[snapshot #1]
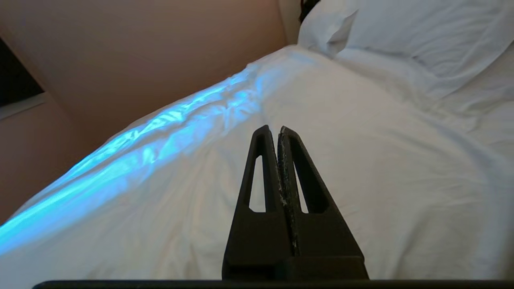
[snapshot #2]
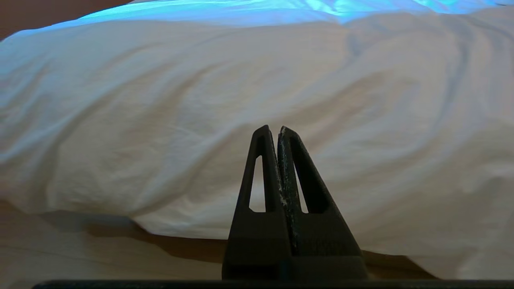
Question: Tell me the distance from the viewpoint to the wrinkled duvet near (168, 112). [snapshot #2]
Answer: 46 centimetres

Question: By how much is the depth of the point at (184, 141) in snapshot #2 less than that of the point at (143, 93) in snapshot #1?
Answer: 232 centimetres

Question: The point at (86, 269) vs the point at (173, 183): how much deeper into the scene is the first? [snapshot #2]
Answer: 30 centimetres

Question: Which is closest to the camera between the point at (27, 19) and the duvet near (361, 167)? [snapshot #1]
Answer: The duvet near (361, 167)

